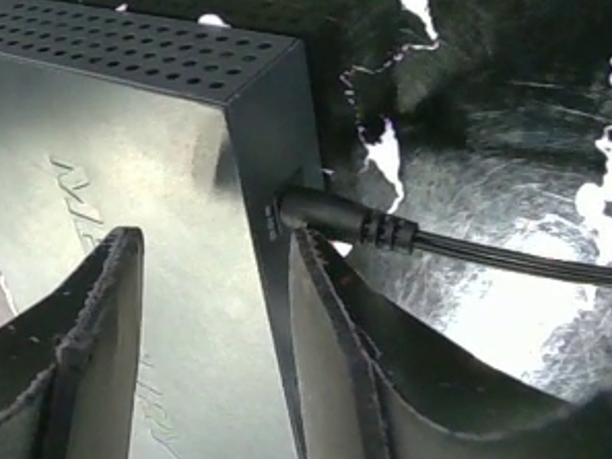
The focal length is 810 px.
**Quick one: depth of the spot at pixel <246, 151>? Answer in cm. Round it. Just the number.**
14

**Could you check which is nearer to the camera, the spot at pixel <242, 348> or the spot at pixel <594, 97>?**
spot at pixel <594, 97>

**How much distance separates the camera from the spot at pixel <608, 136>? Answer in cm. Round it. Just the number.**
13

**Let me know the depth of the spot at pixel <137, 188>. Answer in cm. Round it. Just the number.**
16

